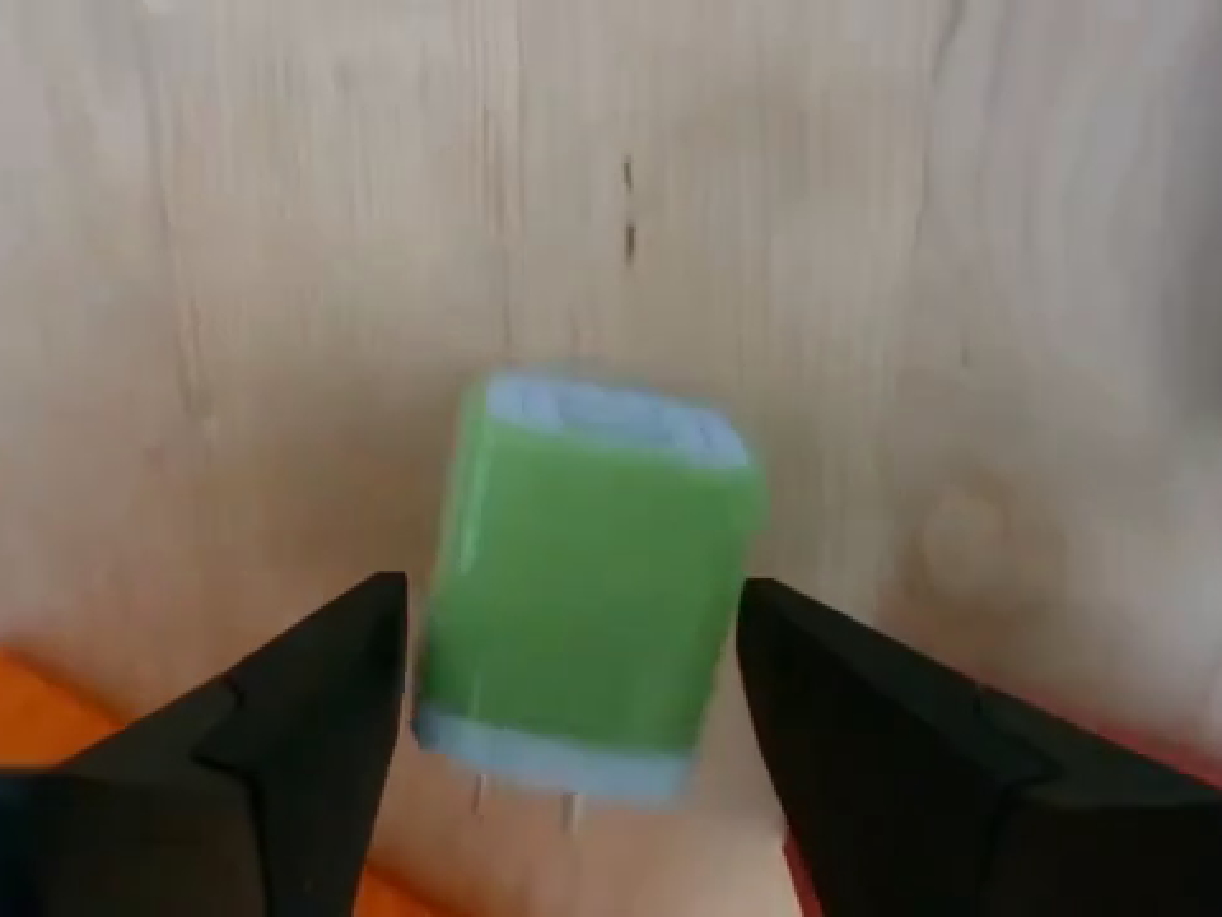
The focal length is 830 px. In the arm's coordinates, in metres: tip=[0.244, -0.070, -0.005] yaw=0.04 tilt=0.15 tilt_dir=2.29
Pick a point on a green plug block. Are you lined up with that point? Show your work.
Green plug block: at (607, 480)
Spot straight below the gripper: (570, 610)
Offset right in the image ~ 0.004 m
Offset up in the image ~ 0.022 m
Image right, in the arm's axes = (cos(yaw), sin(yaw)) = (cos(0.04), sin(0.04)) = (0.999, 0.040)
Image up, in the arm's axes = (-sin(yaw), cos(yaw)) = (-0.040, 0.999)
Move = offset right * image right + offset up * image up = 0.004 * (0.999, 0.040) + 0.022 * (-0.040, 0.999) = (0.003, 0.022) m
Goal = tip + move = (0.244, -0.070) + (0.003, 0.022) = (0.247, -0.048) m
Distance to move = sqrt(0.003**2 + 0.022**2) = 0.022 m
Lined up (within 0.02 m)? 0.022 >= 0.02, so no
